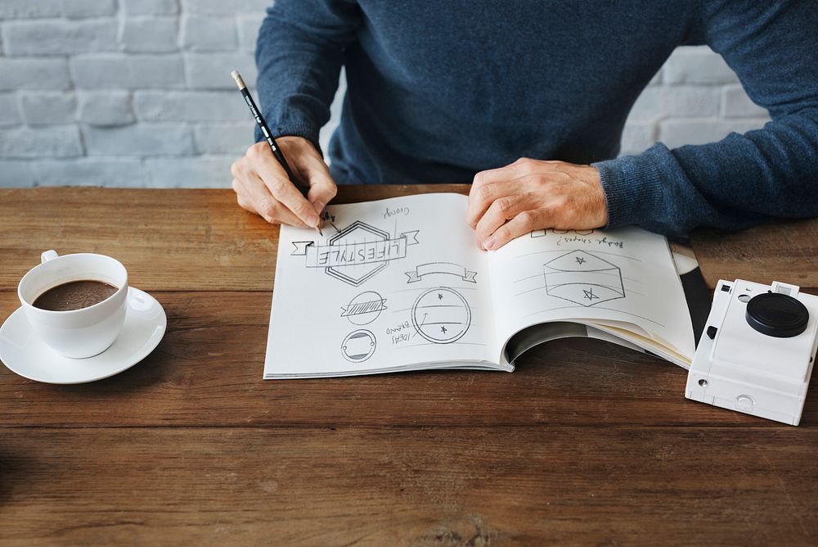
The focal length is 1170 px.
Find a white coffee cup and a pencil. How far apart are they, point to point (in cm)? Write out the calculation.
White coffee cup: at (81, 320), depth ≈ 98.1 cm
Pencil: at (269, 137), depth ≈ 120.7 cm
Gap across the image ≈ 22.2 cm
Depth gap = 120.7 - 98.1 = 22.6 cm
Straight-line distance = sqrt(gap across the image^2 + depth gap^2) = sqrt(22.2^2 + 22.6^2) = 31.7 cm
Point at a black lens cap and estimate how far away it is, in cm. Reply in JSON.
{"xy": [777, 314], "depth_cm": 98.9}
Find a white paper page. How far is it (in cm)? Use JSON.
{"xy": [380, 291], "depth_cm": 108.8}
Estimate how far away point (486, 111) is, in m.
1.418
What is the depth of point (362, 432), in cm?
96.3
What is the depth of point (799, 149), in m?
1.192
